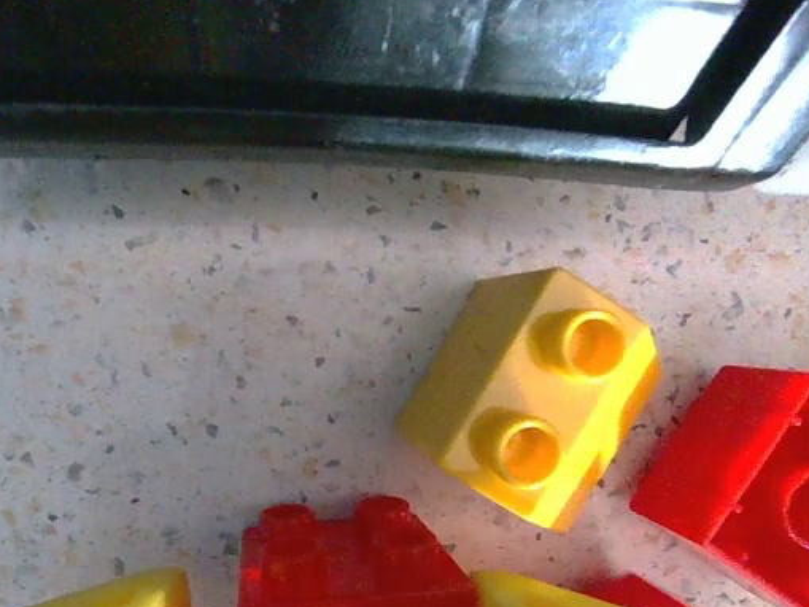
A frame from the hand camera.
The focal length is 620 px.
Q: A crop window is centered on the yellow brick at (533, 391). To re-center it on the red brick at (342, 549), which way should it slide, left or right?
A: Left.
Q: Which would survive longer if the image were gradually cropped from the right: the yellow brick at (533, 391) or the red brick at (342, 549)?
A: The red brick.
